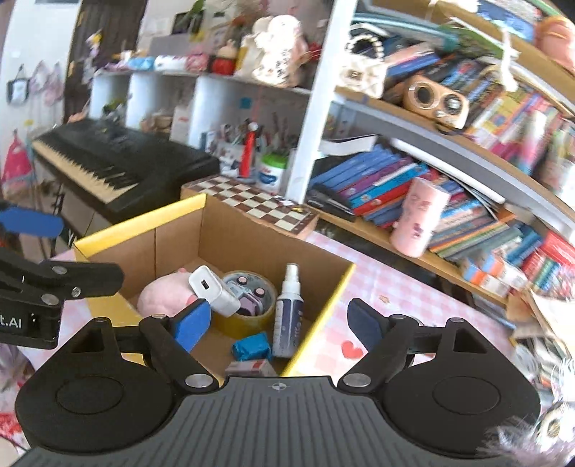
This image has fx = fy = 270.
Counting objects from the left edge of the photo, would the pink plush toy be counted before the white-and-navy spray bottle seen at (287, 316)?
Options: no | yes
yes

If I exchange the positions of the pink plush toy and the blue wrapped packet seen at (251, 346), which way does the pink plush toy travel in this photo, left or right?
Options: left | right
right

